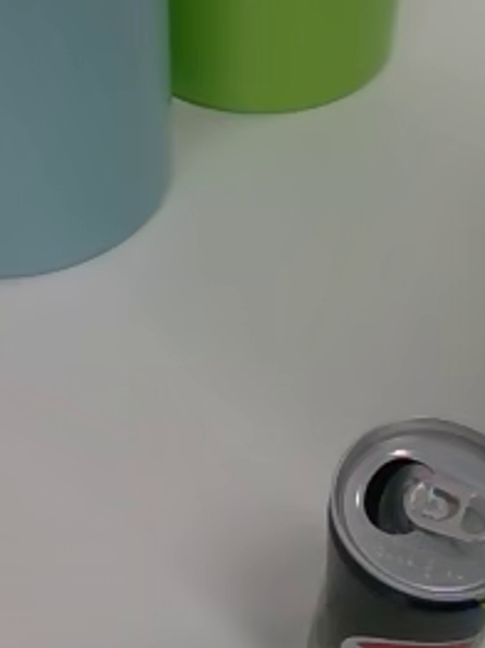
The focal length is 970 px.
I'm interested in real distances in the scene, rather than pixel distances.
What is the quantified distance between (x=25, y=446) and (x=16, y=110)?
0.129 m

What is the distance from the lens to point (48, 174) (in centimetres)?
40.0

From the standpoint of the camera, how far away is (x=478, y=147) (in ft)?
1.633

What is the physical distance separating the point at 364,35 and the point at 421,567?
0.343 meters

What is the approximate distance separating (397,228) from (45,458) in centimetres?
19.6

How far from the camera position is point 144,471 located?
369 mm

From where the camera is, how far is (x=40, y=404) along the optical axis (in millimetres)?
390

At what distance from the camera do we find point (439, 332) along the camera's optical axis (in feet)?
1.359

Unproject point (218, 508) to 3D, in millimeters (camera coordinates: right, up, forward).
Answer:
(-9, -68, 357)

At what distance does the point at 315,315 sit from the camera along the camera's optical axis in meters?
0.421

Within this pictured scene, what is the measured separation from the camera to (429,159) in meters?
0.490

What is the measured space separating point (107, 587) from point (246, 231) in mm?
187

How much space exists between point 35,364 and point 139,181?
0.318 ft

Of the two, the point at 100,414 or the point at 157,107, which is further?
the point at 157,107

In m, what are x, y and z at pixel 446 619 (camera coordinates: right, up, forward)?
(0.049, -0.071, 0.231)

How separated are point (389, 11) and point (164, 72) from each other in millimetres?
153

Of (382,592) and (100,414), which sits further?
(100,414)

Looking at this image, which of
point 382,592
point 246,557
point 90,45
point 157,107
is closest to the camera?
point 382,592

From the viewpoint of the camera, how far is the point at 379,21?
50.9cm

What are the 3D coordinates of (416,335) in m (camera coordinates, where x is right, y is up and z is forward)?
(0.074, -0.005, 0.413)

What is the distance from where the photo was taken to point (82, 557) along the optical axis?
0.344 metres

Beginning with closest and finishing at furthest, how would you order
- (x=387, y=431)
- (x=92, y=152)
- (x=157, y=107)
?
1. (x=387, y=431)
2. (x=92, y=152)
3. (x=157, y=107)
